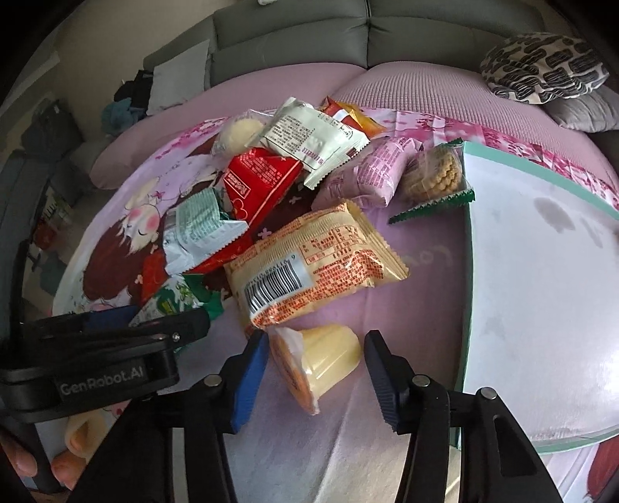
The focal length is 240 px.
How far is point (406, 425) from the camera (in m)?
0.062
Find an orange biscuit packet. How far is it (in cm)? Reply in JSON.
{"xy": [329, 254], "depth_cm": 12.0}
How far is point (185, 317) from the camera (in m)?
0.114
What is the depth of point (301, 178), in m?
0.171
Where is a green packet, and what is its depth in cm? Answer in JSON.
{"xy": [422, 171], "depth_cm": 15.4}
